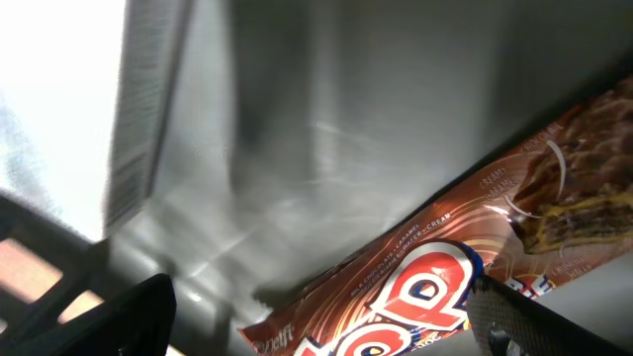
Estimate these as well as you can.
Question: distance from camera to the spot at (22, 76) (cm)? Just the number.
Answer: 7.9

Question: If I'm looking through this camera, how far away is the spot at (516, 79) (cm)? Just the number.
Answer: 7.9

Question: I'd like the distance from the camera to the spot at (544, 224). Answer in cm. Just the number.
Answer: 9.2

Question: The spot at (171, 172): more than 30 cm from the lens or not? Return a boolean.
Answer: False

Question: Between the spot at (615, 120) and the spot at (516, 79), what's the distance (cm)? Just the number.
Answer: 2.6

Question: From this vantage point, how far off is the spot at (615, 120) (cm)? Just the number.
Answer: 7.8

